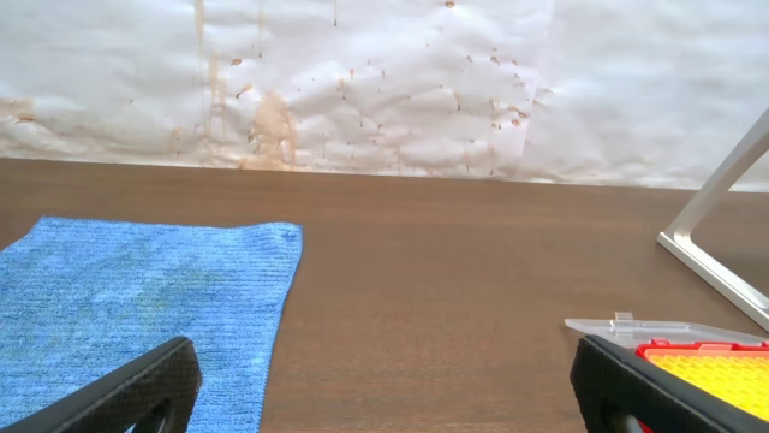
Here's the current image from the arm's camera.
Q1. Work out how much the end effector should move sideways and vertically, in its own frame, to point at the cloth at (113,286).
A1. left by 25.8 centimeters, down by 14.4 centimeters

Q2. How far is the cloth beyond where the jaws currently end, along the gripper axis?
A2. 20.6 centimeters

